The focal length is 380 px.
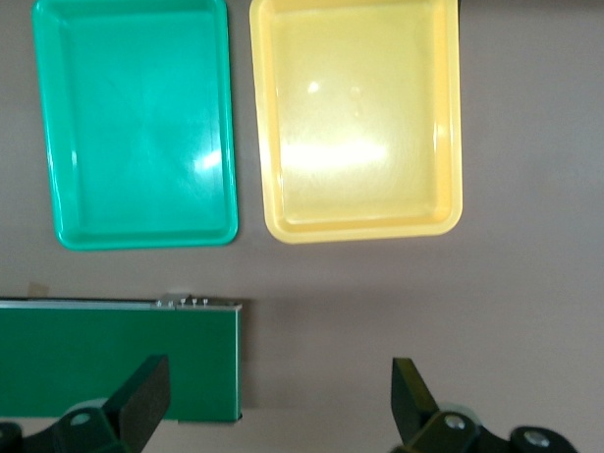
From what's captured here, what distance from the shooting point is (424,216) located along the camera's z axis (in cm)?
52.8

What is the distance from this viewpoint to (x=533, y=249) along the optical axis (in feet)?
1.746

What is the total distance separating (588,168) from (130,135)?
642 millimetres

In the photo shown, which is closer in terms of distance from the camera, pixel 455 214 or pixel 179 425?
pixel 455 214

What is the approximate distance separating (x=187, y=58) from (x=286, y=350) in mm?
432

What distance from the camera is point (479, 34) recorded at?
0.505 m

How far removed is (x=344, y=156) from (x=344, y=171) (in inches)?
0.80

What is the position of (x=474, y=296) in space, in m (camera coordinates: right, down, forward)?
(0.249, 0.101, 0.541)

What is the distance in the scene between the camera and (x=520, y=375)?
551 mm

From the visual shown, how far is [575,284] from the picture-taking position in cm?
53.6

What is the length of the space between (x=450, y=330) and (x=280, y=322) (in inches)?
9.74

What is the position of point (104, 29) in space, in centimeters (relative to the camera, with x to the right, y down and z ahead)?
(-26.8, -26.7, 51.9)

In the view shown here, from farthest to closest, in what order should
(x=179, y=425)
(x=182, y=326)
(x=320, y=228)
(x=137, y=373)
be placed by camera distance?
(x=179, y=425), (x=320, y=228), (x=182, y=326), (x=137, y=373)

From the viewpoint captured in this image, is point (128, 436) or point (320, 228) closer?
point (128, 436)

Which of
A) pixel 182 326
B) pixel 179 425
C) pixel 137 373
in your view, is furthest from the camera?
pixel 179 425

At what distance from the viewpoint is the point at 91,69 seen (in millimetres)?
524

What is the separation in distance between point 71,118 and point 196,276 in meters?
0.281

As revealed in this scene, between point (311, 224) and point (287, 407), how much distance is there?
10.89 inches

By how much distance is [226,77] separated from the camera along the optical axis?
1.654 feet

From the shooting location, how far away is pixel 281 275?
544 mm

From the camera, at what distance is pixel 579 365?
0.547m

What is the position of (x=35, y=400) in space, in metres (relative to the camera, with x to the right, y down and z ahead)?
(-0.347, 0.227, 0.496)

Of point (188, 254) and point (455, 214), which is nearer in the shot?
point (455, 214)
